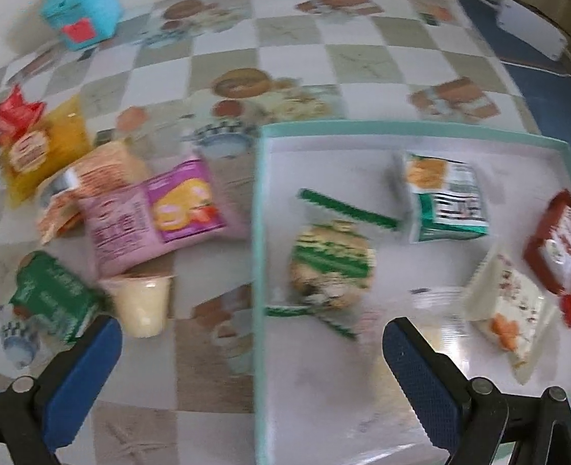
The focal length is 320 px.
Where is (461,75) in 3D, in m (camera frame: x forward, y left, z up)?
(0.259, -0.187, 0.158)

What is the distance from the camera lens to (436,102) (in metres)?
0.246

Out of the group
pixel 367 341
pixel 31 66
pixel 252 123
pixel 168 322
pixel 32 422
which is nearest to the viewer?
pixel 32 422

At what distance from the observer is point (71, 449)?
0.152m

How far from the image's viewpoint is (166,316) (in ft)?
0.624

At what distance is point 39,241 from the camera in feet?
0.684

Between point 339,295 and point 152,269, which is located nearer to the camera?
point 339,295

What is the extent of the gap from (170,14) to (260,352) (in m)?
0.390

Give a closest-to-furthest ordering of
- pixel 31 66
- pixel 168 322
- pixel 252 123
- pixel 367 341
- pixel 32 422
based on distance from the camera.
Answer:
pixel 32 422 < pixel 367 341 < pixel 168 322 < pixel 252 123 < pixel 31 66

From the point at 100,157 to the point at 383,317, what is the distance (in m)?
0.212

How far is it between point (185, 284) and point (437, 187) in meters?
0.175

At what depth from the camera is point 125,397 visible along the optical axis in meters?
0.171

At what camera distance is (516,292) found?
0.549 ft

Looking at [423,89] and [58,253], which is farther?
[423,89]

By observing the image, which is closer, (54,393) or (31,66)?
(54,393)

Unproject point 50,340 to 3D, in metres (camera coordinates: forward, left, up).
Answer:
(0.181, 0.177, -0.085)

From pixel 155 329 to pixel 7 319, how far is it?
16.1cm

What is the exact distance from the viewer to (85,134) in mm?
225

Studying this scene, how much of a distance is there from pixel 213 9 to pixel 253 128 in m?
0.206

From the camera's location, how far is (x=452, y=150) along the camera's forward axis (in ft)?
0.738

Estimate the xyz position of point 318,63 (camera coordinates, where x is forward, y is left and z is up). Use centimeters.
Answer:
(26.2, -3.4, 15.6)

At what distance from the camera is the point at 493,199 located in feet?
0.699

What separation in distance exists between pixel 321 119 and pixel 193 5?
9.74 inches
